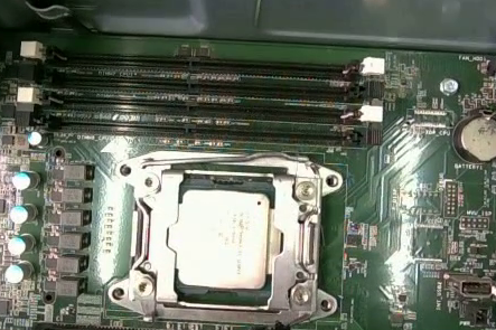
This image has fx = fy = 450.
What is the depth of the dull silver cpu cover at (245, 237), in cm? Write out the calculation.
Actual size ≈ 8.3 cm
Opposite edges: (133, 233), (319, 241)
Size in the image = √((319 - 133)² + (241 - 233)²) = 186 px
Depth = focal length × actual size / size in the image = 450 × 8.3 / 186 = 20.1 cm
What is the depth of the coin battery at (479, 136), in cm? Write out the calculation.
Actual size ≈ 2.3 cm
Opposite edges: (479, 112), (479, 162)
Size in the image = 162 - 112 = 50 px
Depth = focal length × actual size / size in the image = 450 × 2.3 / 50 = 20.7 cm
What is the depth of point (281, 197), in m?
0.195
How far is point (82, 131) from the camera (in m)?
0.205
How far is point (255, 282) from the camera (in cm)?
19.3
